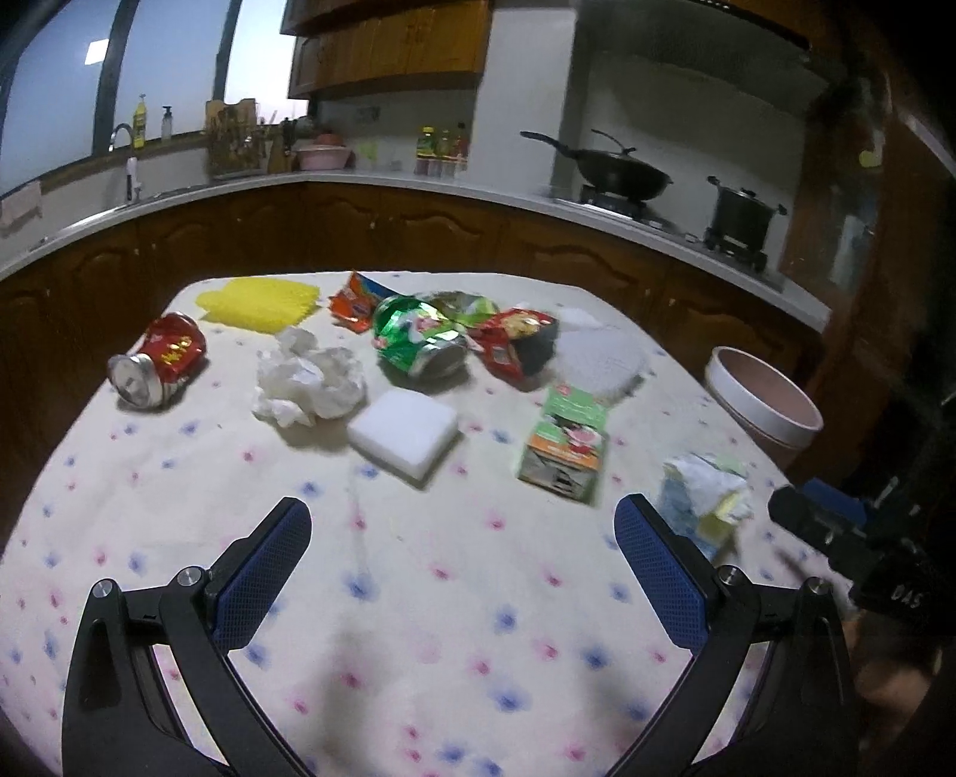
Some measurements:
> Can you estimate how wide the crushed green can near <419, 341> actually is? Use a full sentence.
To fit around the crushed green can near <419, 341>, the fingers should spread 91 mm.
> Who's farther from the camera here, the crushed red can near <147, 379> or the wok? Use a full sentence.
Measured from the camera, the farther of the crushed red can near <147, 379> and the wok is the wok.
